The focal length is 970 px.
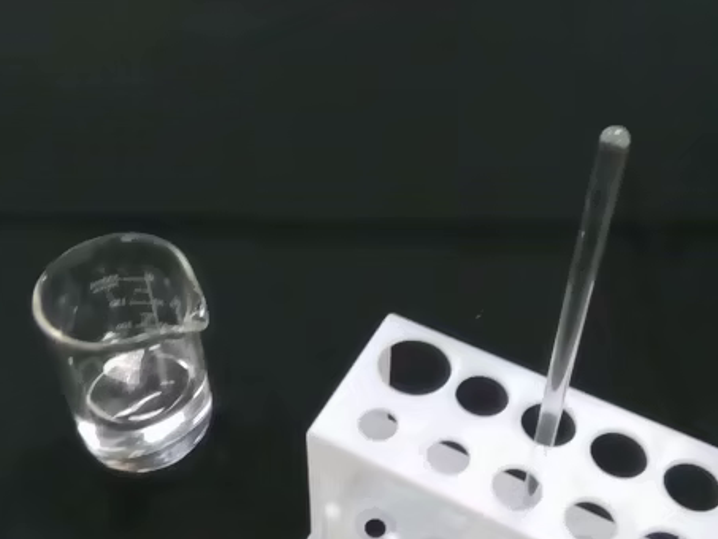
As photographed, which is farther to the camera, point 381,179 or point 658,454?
point 381,179

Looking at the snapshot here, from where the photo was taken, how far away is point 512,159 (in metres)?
0.630

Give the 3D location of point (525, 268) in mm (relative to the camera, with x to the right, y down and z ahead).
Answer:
(97, 0, 563)

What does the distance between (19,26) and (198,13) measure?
0.134 metres

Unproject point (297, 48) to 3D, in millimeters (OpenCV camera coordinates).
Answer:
(-46, -165, 717)

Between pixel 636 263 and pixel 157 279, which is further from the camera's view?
pixel 636 263

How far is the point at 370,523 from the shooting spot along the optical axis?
451 millimetres

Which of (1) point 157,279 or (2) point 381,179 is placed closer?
(1) point 157,279

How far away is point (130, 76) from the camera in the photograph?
692mm

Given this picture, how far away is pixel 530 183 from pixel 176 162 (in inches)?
8.98

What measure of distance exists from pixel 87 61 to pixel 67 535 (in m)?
0.381

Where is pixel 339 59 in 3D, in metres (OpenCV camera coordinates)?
(-0.014, -0.155, 0.707)

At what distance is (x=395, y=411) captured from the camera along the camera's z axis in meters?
0.389

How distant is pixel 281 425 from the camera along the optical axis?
19.21 inches

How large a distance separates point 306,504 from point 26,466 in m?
0.137

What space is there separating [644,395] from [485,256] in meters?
0.123

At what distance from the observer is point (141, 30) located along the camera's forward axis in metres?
0.732

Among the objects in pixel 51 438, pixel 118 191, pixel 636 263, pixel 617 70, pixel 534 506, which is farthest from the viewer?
pixel 617 70

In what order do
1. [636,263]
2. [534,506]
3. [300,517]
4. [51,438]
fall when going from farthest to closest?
[636,263] > [51,438] > [300,517] > [534,506]

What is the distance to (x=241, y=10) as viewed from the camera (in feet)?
2.470

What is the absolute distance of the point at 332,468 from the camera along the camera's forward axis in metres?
0.394

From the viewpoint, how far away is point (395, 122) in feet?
2.153

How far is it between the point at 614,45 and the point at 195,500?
0.463 meters
